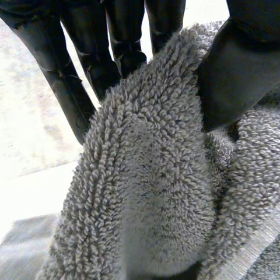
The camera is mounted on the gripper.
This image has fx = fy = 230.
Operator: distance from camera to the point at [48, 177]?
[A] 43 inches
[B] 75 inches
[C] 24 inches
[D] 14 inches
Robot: [C] 24 inches
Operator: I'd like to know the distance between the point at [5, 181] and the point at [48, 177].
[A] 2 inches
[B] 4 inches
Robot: [B] 4 inches
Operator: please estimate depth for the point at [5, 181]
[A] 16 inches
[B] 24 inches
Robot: [B] 24 inches
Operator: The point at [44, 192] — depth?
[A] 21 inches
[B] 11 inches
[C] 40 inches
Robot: [A] 21 inches
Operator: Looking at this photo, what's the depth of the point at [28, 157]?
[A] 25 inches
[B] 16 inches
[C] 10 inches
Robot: [A] 25 inches
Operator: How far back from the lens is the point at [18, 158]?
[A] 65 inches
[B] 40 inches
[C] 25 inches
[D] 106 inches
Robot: [C] 25 inches
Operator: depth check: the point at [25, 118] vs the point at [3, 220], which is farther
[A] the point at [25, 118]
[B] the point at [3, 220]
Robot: [A] the point at [25, 118]
